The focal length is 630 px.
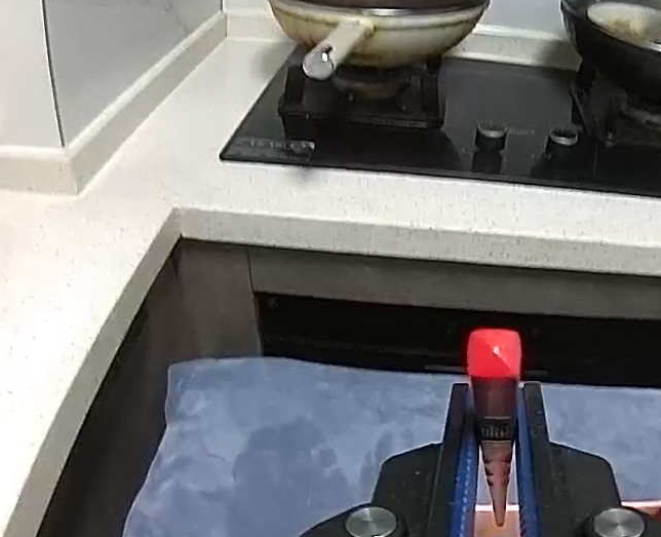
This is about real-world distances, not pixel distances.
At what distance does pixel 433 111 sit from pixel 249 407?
50.1 centimetres

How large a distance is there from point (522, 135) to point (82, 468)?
0.677 metres

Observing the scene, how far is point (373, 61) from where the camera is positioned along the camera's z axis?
793 millimetres

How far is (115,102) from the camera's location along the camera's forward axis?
788 mm

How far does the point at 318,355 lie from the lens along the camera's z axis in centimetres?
81.9

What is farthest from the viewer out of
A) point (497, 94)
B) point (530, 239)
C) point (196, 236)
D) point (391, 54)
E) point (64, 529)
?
point (497, 94)

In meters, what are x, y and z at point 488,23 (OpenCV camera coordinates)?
(0.272, -0.448, 1.065)

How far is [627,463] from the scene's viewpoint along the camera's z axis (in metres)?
0.468

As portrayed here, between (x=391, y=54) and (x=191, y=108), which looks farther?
(x=191, y=108)

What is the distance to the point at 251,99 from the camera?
2.985 ft

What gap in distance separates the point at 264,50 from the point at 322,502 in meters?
0.840

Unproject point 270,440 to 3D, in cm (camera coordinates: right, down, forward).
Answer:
(-5.4, 14.1, 51.1)

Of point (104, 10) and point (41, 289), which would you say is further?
point (104, 10)

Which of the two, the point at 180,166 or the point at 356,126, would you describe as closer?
the point at 180,166

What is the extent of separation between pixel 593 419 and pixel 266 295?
16.29 inches

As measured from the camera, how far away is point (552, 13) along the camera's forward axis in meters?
1.030

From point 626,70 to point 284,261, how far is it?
20.19 inches

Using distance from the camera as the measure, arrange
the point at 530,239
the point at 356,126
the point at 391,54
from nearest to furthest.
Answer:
1. the point at 530,239
2. the point at 391,54
3. the point at 356,126

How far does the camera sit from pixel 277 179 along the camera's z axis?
730mm

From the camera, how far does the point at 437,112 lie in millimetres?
853

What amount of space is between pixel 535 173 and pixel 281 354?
39.9cm

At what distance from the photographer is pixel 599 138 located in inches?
31.81

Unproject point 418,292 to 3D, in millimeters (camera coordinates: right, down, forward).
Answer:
(101, 27, 724)
